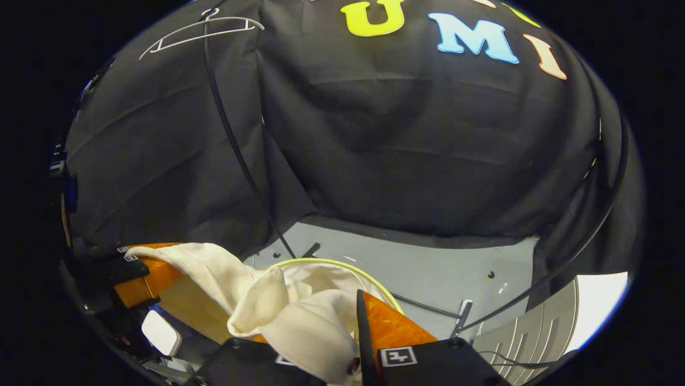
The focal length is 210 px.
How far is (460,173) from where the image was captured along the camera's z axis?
76.5cm

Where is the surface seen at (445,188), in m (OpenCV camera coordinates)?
(0.468, -0.032, 0.829)

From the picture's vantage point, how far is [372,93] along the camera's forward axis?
0.729 m

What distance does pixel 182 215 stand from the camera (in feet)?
2.233

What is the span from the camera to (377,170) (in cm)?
91.7

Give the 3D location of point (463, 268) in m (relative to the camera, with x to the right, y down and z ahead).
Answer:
(0.546, 0.374, 0.725)

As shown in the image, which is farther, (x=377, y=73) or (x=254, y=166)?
(x=254, y=166)

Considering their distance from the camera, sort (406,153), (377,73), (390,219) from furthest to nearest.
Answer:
(390,219) > (406,153) > (377,73)

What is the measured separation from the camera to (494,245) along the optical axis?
78.3 cm

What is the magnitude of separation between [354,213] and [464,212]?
59.0 centimetres

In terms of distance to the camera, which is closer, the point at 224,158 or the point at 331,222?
the point at 224,158

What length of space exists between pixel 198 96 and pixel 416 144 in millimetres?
974

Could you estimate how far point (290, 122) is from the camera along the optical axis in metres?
0.930

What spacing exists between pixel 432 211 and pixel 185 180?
115.6cm

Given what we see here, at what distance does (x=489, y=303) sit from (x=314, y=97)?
1.264 m

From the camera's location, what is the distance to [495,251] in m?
0.744

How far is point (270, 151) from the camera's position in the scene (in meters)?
0.981

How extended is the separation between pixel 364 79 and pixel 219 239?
1067 millimetres

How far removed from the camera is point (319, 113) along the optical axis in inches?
34.05

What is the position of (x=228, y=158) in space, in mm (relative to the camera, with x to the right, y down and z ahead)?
(-524, -193, 813)

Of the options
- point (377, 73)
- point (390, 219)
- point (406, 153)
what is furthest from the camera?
point (390, 219)

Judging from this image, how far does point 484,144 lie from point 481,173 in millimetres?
148

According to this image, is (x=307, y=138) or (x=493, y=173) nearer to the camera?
(x=493, y=173)
